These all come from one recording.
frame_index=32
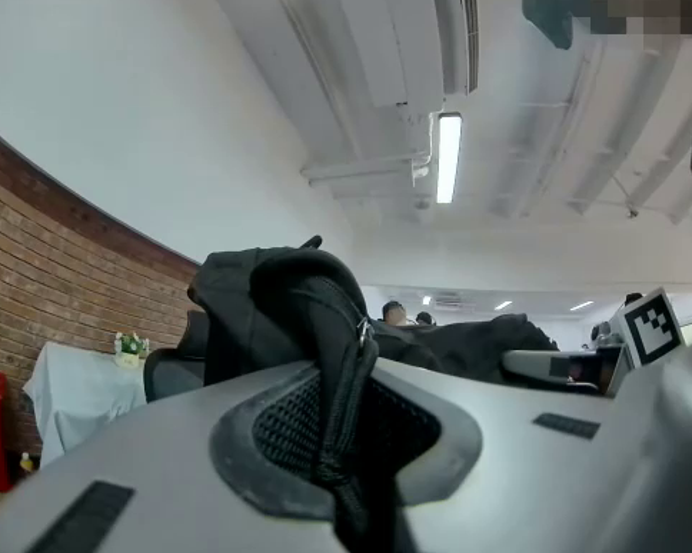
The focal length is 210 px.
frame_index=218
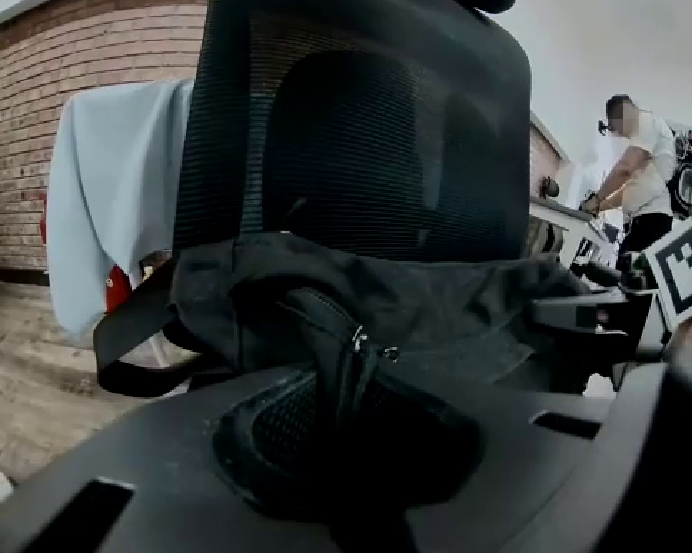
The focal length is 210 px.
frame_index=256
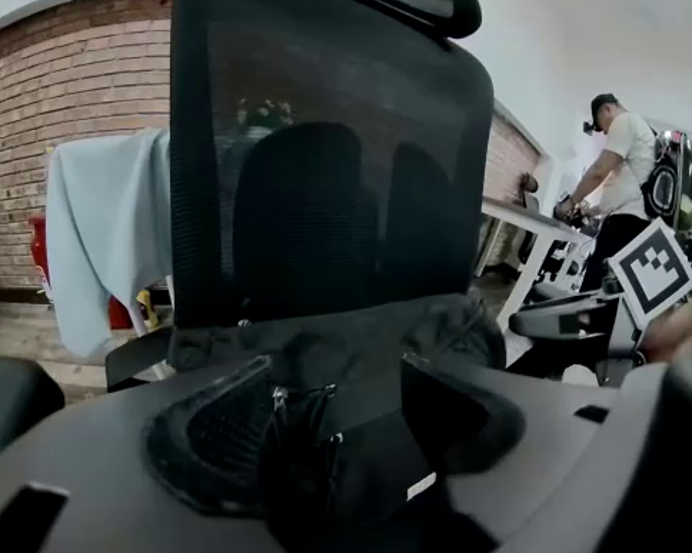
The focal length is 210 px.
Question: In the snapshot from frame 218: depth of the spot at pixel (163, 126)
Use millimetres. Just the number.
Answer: 184

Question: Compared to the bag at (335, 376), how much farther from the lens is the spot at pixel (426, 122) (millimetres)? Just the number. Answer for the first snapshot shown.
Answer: 1220

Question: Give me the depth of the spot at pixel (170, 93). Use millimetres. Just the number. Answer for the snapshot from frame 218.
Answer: 170

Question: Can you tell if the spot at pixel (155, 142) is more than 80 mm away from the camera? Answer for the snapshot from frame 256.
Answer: yes

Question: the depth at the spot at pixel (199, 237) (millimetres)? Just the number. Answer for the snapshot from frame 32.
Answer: 1110

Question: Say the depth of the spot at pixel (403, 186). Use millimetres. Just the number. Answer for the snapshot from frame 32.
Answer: 2414

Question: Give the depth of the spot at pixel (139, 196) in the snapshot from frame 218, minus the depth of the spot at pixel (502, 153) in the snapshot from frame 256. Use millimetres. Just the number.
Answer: -1169

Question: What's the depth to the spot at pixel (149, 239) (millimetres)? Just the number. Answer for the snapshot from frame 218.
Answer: 238

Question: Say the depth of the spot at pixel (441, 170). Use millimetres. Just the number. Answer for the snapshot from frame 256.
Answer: 277

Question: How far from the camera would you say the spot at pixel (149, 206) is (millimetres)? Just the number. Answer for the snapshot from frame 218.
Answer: 216

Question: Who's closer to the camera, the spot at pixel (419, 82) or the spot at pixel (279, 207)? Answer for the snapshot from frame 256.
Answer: spot at pixel (279, 207)

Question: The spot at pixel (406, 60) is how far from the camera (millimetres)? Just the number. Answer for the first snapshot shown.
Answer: 896

